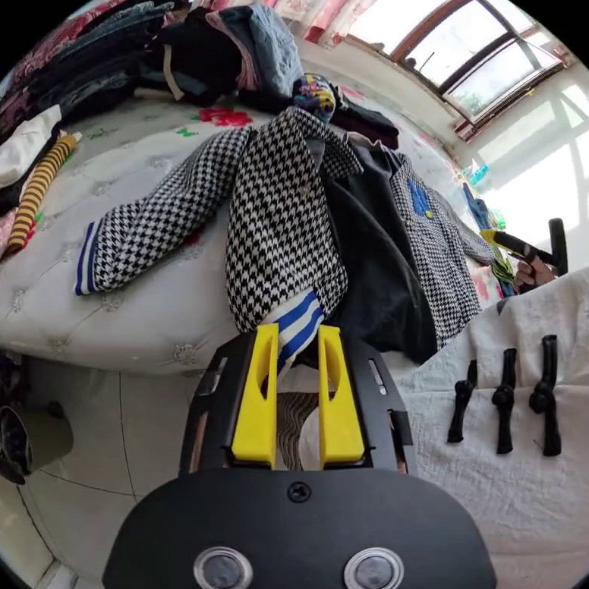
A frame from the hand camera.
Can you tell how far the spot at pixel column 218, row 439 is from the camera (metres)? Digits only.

0.058

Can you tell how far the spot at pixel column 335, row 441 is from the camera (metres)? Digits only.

0.058

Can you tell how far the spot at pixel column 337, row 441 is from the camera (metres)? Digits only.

0.058

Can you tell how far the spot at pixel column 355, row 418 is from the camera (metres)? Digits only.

0.065

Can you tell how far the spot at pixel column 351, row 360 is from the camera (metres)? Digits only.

0.091

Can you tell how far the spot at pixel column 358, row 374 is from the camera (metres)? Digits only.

0.084

